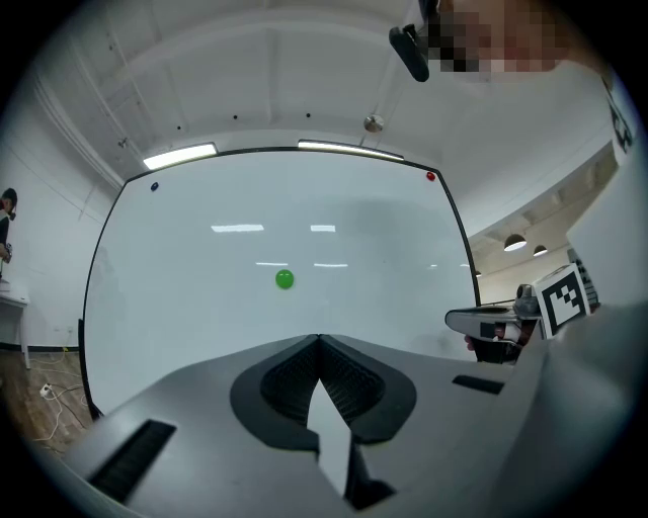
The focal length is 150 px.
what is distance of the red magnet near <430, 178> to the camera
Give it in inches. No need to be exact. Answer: 14 in
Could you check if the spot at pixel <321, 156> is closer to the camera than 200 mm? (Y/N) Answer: N
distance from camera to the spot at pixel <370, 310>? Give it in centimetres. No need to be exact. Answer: 25 cm
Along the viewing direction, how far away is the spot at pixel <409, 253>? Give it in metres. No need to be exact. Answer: 0.28 m
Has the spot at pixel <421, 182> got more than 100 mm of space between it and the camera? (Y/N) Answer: Y
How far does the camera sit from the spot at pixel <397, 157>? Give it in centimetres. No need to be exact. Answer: 145 cm
